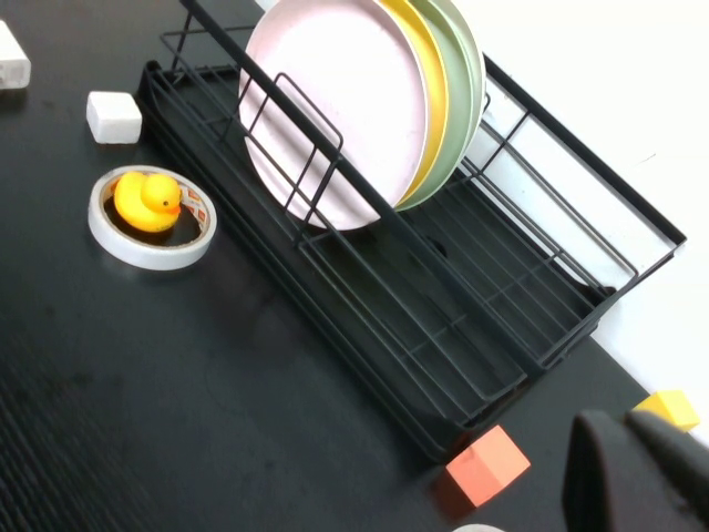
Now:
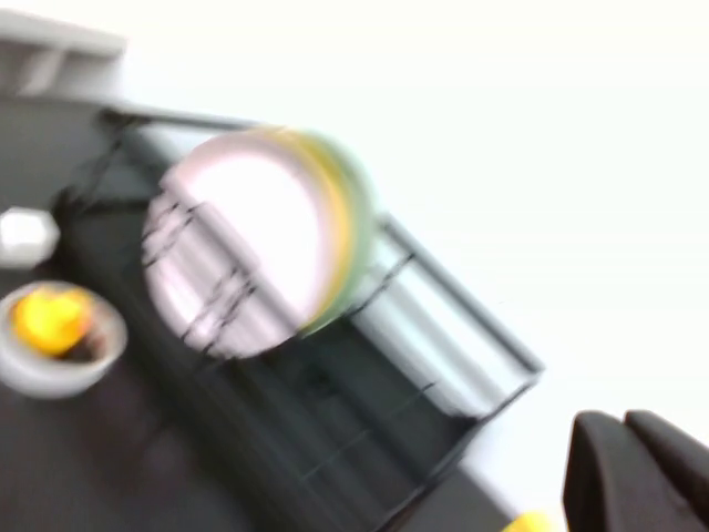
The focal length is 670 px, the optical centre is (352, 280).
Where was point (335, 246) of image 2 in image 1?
[432, 110]
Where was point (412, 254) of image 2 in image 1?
[530, 111]
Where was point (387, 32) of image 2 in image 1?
out of view
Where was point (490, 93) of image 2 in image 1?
out of view
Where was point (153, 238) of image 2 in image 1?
[242, 111]
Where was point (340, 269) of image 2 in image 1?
[439, 137]
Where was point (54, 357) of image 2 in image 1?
[155, 237]
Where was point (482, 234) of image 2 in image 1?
[618, 82]
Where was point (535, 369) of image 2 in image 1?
[680, 239]
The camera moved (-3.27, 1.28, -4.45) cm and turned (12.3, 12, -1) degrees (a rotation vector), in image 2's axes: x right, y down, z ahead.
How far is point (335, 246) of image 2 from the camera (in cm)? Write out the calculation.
In image 1: (432, 110)
Lens distortion: small
Without the rotation = (432, 110) rotated by (-12.3, -12, 1) degrees = (292, 258)
Parallax in x = 292 − 335 = -43 px
Pixels from centre = 292 − 352 = -60 px
Depth = (focal length × move right − pixels from centre × move ahead) ÷ parallax = (670 × (-3.27) − (-60) × (-4.45)) ÷ (-43) = (-2190.9 − 267) ÷ (-43) = -2457.9 ÷ (-43) = 57.2 cm
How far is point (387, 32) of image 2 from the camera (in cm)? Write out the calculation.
In image 1: out of view, so can't triangulate
Depth by eye ≈ 75.2 cm
